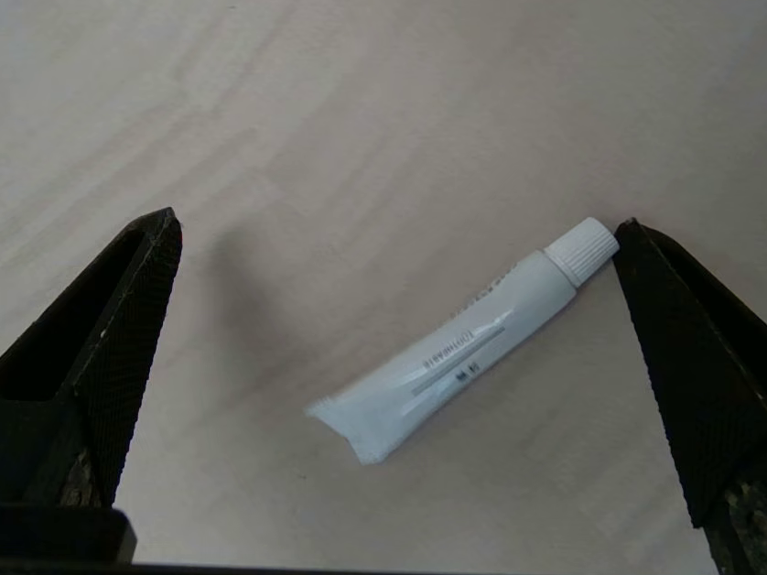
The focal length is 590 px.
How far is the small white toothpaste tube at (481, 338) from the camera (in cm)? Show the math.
Physical size ≈ 6.6 cm
Edge pixels: (342, 435), (618, 245)
Size in pixels = √((618 - 342)² + (435 - 245)²) = 335 px
Distance = focal length · physical size / size in pixels = 590 · 6.6 / 335 = 11.6 cm
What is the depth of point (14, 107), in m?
0.144
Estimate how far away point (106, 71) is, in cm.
13.9
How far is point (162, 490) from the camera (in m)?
0.131
